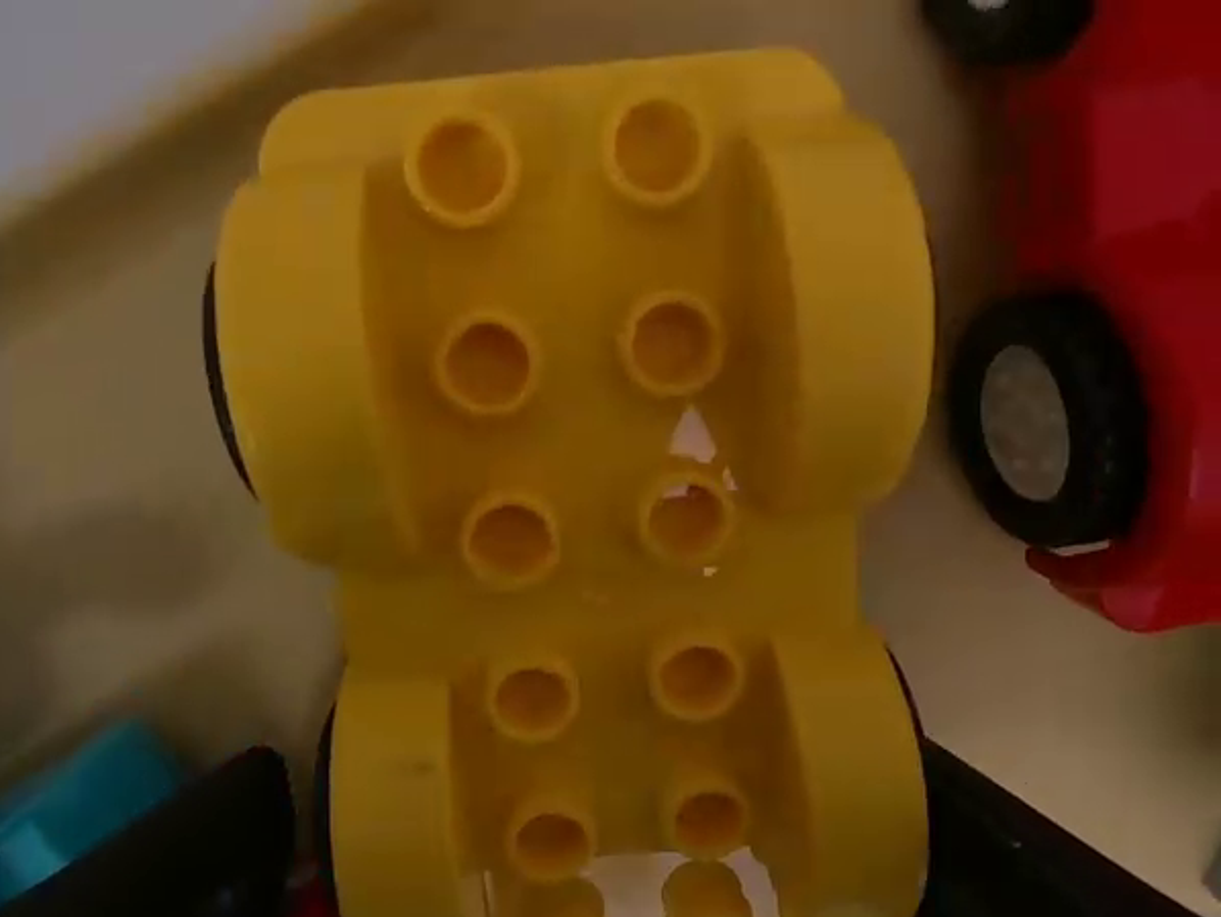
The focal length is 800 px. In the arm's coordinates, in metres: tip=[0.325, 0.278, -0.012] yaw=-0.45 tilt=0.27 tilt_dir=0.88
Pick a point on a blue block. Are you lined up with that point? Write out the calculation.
Blue block: at (47, 828)
Going straight down, the gripper lands at: (589, 787)
Gap right in the picture: about -0.057 m
Gap up in the picture: about 0.003 m
Picture right, in the arm's axes = (cos(yaw), sin(yaw)) = (cos(-0.45), sin(-0.45)) = (0.900, -0.435)
Picture up, in the arm's axes = (-sin(yaw), cos(yaw)) = (0.435, 0.900)
Move = gap right * picture right + gap up * picture up = -0.057 * (0.900, -0.435) + 0.003 * (0.435, 0.900) = (-0.050, 0.027) m
Target = tip + move = (0.325, 0.278) + (-0.050, 0.027) = (0.275, 0.305) m
Distance to move = sqrt((-0.050)^2 + 0.027^2) = 0.057 m
Lined up (within 0.02 m)? 0.057 >= 0.02, so no
